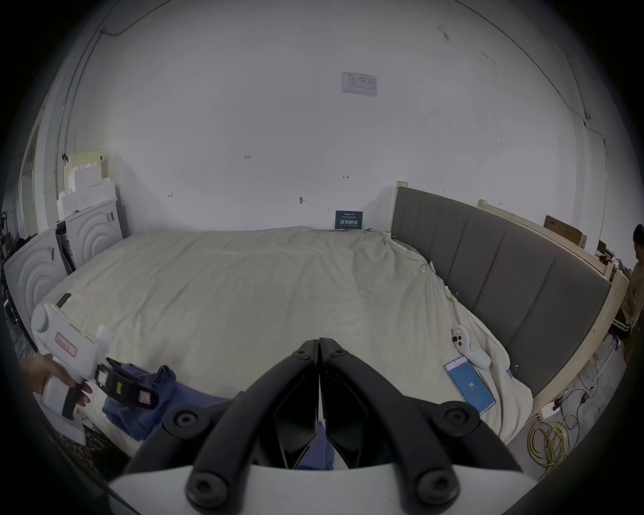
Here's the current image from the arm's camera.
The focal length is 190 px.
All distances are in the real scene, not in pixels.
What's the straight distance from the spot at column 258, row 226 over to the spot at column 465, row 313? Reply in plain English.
My estimate is 1.191 metres.

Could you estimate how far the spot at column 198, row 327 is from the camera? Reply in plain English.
Looks like 0.405 metres.

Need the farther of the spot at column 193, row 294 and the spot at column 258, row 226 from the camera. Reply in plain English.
The spot at column 258, row 226 is further.

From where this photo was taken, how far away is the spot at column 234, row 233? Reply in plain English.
1.077 metres from the camera.

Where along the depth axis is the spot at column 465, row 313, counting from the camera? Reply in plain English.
Maybe 0.426 metres.

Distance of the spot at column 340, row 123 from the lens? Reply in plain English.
Looks like 0.956 metres.

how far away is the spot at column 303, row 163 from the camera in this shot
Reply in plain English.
Close to 1.058 metres.

